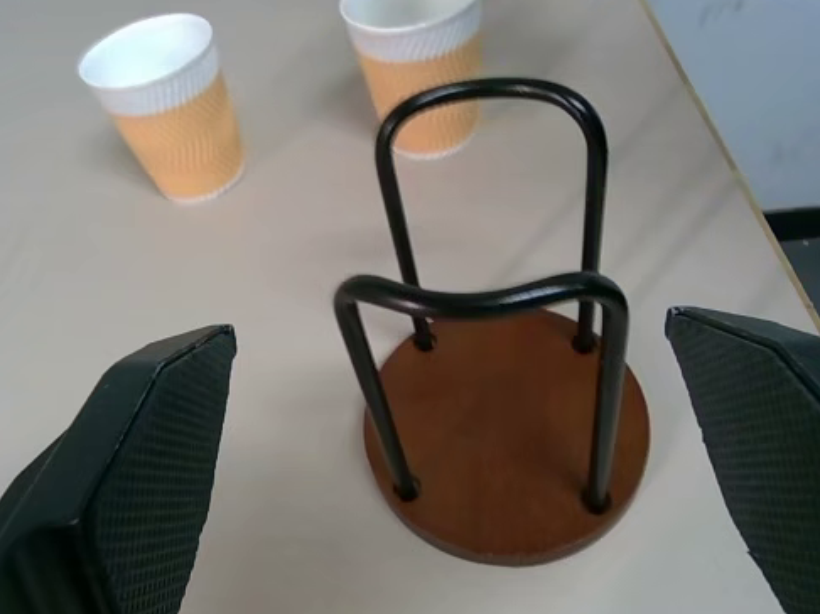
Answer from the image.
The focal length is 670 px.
### Which vertical edge of the frame is the closest one to the tan-yellow paper cup, left or right?
left

### Gust hitting the tan-yellow paper cup on its outward-facing side: would it move left or right in the photo?
right

